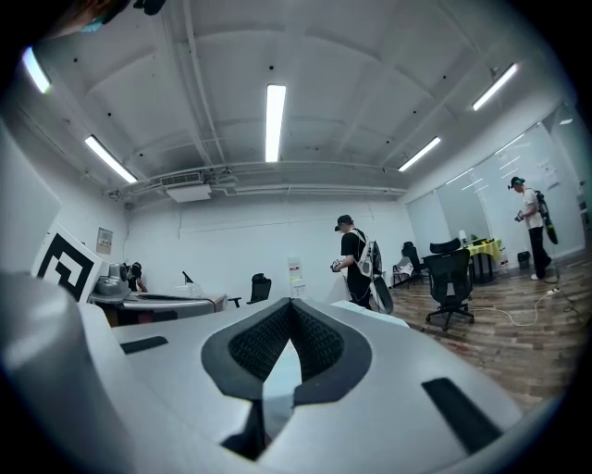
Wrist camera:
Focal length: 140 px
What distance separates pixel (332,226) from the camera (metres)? about 3.37 metres
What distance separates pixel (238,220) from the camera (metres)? about 3.01 metres
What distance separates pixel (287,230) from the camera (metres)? about 3.14 metres
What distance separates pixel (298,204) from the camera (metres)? about 3.37 metres
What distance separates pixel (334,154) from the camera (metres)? about 3.19 metres
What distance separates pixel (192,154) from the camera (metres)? about 2.21 metres
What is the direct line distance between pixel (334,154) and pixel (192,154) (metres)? about 3.20 metres
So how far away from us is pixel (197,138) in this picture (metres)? about 1.78 metres
